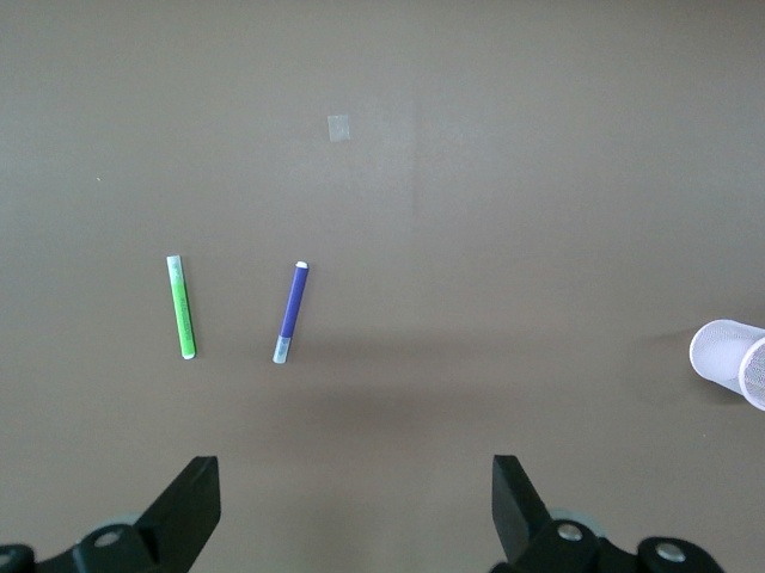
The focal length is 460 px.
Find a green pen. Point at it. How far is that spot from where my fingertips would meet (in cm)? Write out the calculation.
Where the fingertips would meet: at (357, 466), depth: about 16.4 cm
Green pen: at (173, 262), depth: about 57.2 cm
Forward = object depth - fingertip depth = 57.2 - 16.4 = 40.8 cm
Right of the fingertips: about -25.3 cm
Down from the fingertips: about -9.9 cm
Total distance = sqrt(forward^2 + right^2 + down^2) = sqrt(40.8^2 + (-25.3)^2 + (-9.9)^2) = 49.0 cm
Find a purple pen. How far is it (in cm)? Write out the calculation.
Position in the image: (301, 269)
Opposite edges: (278, 363), (303, 261)
Size in pixels = sqrt((303 - 278)^2 + (363 - 261)^2) = 105 px
Actual size: about 13.6 cm
Distance from the camera = focal length * actual size / size in pixels = 460 * 13.6 / 105 = 59.6 cm
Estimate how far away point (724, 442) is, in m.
0.609
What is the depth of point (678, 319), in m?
0.583
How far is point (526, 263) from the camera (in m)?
0.574
